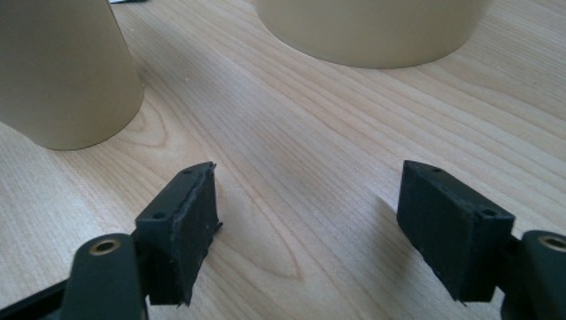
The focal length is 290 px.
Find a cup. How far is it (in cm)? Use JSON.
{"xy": [369, 34], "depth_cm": 12.9}
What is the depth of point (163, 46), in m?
0.154
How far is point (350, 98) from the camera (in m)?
0.135
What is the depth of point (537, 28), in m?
0.160
